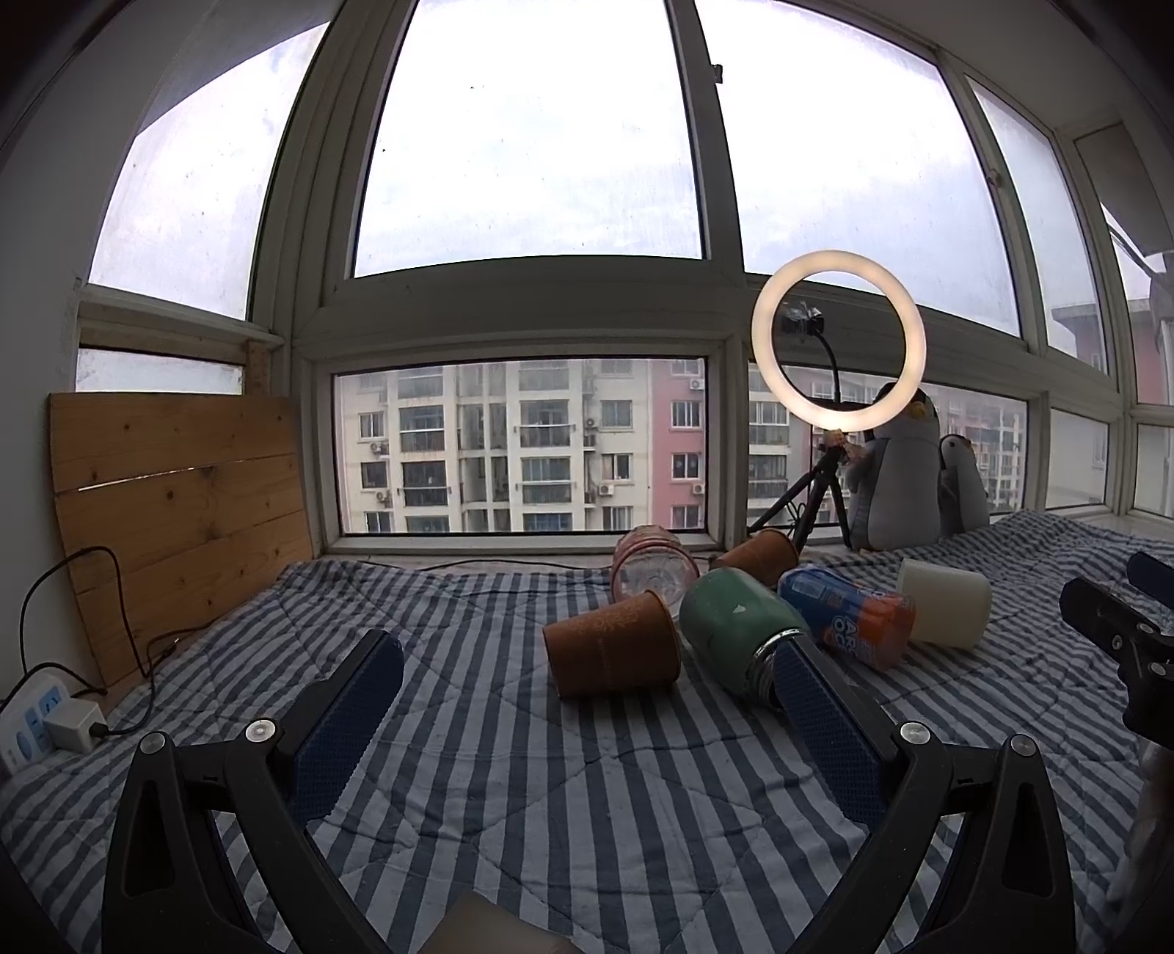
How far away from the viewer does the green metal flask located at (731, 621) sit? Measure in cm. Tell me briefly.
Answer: That's 29.5 cm.
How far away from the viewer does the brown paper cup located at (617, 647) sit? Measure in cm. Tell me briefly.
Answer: That's 28.9 cm.
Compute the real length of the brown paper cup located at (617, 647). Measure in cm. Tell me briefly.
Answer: close to 8.7 cm
